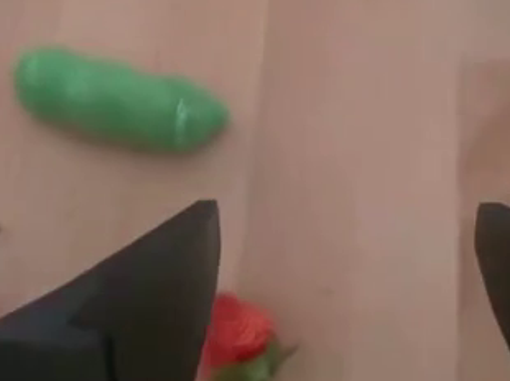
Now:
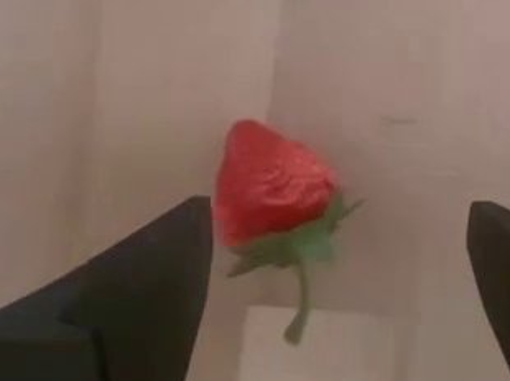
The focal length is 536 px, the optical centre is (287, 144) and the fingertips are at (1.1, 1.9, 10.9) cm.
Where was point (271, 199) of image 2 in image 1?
[235, 341]
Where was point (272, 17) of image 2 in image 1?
[241, 224]
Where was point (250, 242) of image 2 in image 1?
[221, 368]
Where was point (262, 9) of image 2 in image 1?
[234, 219]
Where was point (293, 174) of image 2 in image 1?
[248, 326]
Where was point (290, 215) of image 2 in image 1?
[246, 352]
